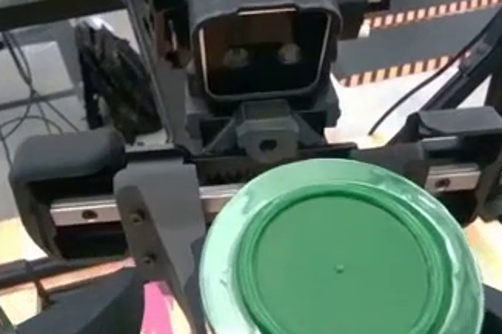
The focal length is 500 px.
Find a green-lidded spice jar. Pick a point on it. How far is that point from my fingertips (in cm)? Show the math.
Where the fingertips would meet: pixel (286, 287), depth ≈ 11.0 cm
Green-lidded spice jar: pixel (339, 271), depth ≈ 7.6 cm
Forward = object depth - fingertip depth = 7.6 - 11.0 = -3.4 cm
Right of the fingertips ≈ 0.5 cm
Down from the fingertips ≈ -0.8 cm
Distance = sqrt(forward^2 + right^2 + down^2) = sqrt((-3.4)^2 + 0.5^2 + (-0.8)^2) = 3.5 cm
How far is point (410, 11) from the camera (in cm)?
279.9
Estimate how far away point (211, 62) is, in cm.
17.0
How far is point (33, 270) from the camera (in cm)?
61.6
